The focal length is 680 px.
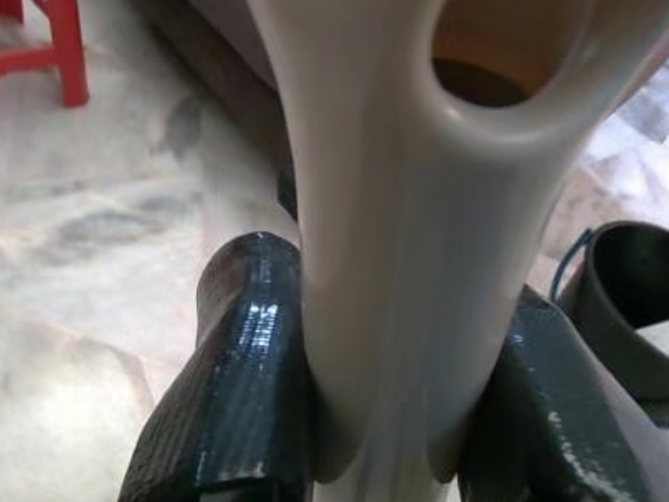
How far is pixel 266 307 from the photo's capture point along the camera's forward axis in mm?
73

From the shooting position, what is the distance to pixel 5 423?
2.576 feet

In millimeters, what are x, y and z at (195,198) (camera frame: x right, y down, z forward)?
(-229, -85, 1086)

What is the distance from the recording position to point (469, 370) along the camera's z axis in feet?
0.216

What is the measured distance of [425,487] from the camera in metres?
0.081

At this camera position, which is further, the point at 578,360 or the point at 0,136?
the point at 0,136

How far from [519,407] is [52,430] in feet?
2.747

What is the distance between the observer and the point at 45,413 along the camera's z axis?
0.803 meters

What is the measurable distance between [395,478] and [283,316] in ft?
0.078

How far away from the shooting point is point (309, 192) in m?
0.060

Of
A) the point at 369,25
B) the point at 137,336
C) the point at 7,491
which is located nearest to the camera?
the point at 369,25

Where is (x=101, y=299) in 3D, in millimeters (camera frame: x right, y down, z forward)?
(-323, 67, 916)

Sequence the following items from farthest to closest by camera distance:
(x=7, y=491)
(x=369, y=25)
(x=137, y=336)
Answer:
(x=137, y=336) → (x=7, y=491) → (x=369, y=25)

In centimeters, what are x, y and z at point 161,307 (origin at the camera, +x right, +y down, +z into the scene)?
(-24.5, 8.0, 93.3)

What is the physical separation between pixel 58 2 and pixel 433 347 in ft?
3.662

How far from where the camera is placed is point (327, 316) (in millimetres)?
64

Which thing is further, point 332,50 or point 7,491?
point 7,491

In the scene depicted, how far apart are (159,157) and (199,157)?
68mm

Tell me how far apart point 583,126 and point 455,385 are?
28mm

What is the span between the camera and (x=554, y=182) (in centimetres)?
6.0

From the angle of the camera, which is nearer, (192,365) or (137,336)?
(192,365)

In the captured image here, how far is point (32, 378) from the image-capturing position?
2.706 feet

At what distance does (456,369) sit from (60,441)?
828 millimetres
